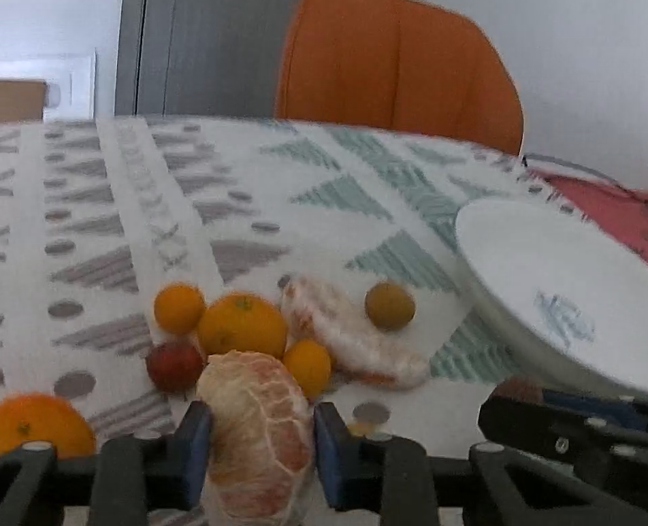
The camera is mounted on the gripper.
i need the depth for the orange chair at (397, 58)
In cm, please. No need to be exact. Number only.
82

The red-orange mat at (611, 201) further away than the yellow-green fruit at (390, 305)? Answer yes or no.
Yes

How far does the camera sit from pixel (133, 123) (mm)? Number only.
441

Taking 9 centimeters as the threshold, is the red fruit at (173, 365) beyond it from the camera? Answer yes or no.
Yes

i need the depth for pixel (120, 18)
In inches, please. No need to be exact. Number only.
54

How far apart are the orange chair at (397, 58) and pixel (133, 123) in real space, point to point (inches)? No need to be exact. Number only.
21

